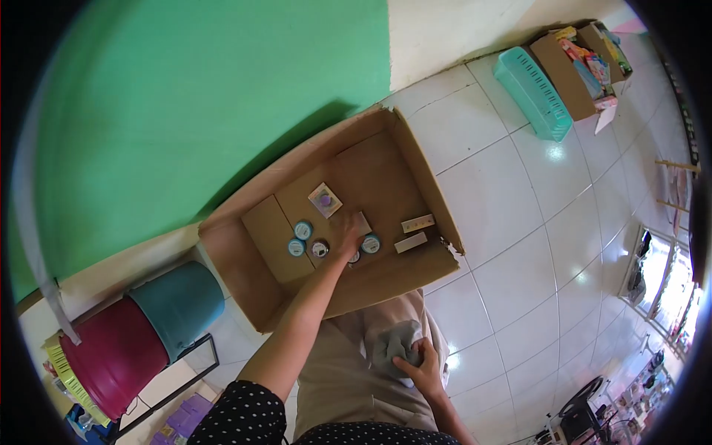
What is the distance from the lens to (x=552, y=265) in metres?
0.58

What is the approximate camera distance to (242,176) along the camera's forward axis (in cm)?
48.8

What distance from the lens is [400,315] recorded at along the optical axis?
0.51m

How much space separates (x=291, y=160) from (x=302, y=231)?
242mm

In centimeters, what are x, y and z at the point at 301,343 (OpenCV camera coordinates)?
(-6.9, 14.0, 25.3)

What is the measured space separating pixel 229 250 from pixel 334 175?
1.168 feet

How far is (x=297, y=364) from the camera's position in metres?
0.23

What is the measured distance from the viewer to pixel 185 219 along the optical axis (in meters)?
0.47

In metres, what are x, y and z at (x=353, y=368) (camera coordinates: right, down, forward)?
(-0.010, 0.300, 0.432)

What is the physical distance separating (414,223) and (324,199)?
0.803 ft

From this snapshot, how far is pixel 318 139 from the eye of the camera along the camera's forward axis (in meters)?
0.42

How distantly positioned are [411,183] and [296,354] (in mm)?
492

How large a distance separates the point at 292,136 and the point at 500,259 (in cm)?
67.9

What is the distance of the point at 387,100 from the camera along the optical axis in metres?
0.54

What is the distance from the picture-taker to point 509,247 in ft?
1.93

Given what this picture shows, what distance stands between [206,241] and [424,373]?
0.59 m

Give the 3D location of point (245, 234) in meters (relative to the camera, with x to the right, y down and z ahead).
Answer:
(-0.348, 0.014, 0.651)

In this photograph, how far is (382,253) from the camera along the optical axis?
2.057ft
